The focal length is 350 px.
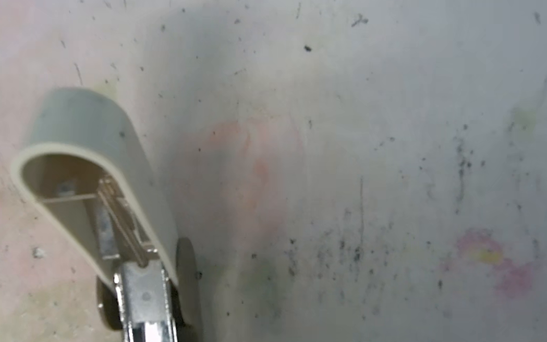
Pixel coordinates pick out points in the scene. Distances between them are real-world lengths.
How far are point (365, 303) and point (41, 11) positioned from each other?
15.9 centimetres

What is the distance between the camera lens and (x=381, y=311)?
0.130m

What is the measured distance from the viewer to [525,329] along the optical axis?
13.4 centimetres

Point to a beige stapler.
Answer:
(103, 181)

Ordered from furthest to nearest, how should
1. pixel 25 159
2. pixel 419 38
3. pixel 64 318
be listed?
pixel 419 38
pixel 64 318
pixel 25 159

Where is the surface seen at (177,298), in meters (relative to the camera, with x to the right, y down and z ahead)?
(-0.030, 0.037, 0.103)

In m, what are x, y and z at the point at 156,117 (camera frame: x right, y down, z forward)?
(-0.044, -0.019, 0.128)

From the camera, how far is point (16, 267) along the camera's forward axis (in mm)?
118

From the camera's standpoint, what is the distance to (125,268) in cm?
10.1

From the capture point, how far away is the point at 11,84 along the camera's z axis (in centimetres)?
12.3

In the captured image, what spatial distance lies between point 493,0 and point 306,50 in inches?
2.58

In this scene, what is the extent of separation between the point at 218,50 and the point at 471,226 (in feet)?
0.346

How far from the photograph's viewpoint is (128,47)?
0.422 ft

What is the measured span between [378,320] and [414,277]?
0.019 meters

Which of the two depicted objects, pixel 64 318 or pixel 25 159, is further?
pixel 64 318

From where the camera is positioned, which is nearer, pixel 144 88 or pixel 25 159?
pixel 25 159

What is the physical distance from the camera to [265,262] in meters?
0.127

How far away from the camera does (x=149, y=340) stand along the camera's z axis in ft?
0.337
